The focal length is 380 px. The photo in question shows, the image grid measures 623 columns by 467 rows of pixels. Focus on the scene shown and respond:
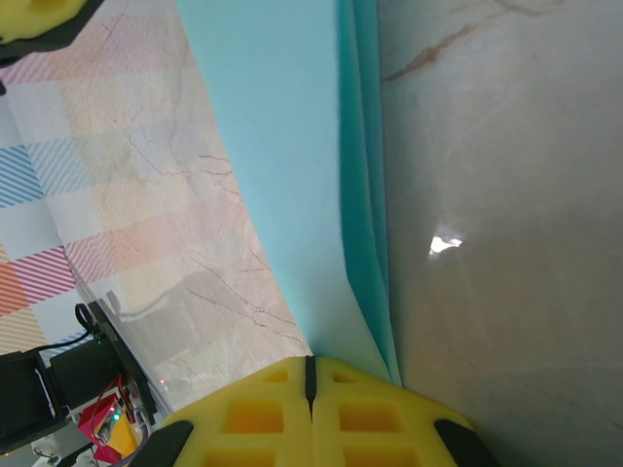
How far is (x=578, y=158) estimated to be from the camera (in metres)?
0.039

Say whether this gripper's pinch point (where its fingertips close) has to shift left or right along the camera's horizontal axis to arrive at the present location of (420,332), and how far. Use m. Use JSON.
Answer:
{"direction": "right", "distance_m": 0.018}

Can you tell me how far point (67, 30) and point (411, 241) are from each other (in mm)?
91

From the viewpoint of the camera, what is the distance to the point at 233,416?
0.068 meters

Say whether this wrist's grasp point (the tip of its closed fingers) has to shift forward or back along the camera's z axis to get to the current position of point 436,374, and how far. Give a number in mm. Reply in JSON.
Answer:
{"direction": "back", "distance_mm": 27}

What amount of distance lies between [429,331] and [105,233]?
26.4 cm

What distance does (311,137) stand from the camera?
0.224ft

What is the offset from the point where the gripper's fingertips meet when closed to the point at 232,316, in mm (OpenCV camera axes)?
(-27, -7, 39)

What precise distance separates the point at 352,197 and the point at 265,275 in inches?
1.79

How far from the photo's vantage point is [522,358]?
0.052 meters

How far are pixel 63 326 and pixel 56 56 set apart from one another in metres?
0.629

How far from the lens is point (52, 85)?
0.803ft

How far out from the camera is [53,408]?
0.379m

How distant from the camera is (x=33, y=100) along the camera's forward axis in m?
0.333

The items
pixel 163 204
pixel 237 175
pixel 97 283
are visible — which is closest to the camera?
pixel 237 175

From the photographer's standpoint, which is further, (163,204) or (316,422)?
(163,204)

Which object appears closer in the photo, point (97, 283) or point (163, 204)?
point (163, 204)

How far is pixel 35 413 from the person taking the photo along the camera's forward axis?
1.199 feet

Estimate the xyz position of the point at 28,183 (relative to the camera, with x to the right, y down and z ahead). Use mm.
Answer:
(-442, -82, 602)

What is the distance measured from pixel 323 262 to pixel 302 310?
0.019 m

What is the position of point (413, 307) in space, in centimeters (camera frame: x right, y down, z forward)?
(1.8, 1.2, 6.5)

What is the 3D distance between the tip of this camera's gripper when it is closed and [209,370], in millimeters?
102

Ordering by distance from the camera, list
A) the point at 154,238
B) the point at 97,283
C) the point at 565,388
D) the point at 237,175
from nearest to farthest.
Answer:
the point at 565,388 < the point at 237,175 < the point at 154,238 < the point at 97,283

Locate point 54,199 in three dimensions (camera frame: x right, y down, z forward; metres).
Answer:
(-0.331, -0.046, 0.496)

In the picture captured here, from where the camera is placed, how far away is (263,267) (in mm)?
102

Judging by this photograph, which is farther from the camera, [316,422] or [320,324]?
[320,324]
